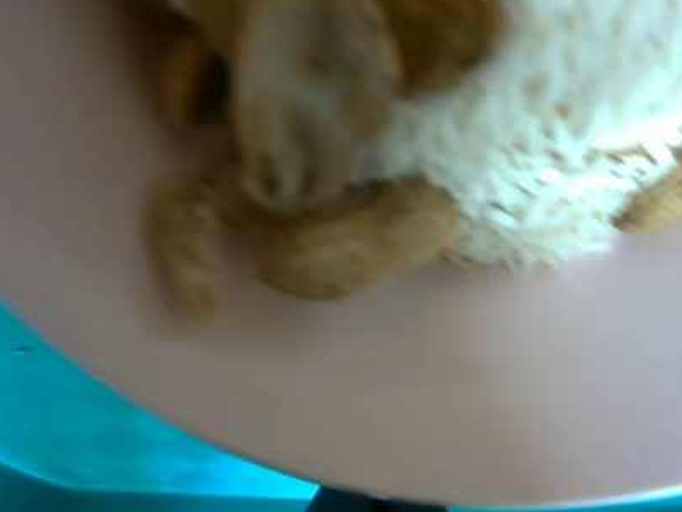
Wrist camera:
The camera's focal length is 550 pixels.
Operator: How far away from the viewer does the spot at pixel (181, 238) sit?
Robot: Depth: 6.5 centimeters.
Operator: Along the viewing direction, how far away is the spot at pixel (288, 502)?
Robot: Looks like 15.5 centimeters.
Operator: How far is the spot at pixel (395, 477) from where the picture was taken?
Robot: Approximately 6.8 centimeters.
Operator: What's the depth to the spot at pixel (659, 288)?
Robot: That's 8.1 centimeters.
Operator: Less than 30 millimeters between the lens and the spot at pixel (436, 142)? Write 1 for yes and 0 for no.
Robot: 0
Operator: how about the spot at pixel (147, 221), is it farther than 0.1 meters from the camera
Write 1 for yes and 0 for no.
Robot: 0
